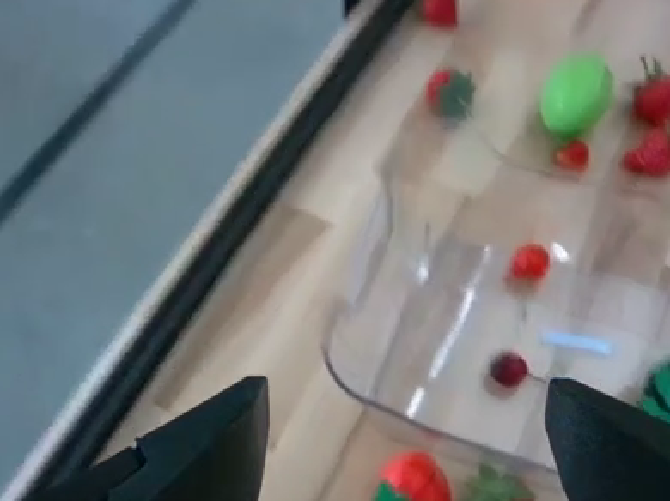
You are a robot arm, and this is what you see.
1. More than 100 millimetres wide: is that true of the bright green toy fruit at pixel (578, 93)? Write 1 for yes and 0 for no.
0
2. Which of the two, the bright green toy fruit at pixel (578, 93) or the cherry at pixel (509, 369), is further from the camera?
The bright green toy fruit.
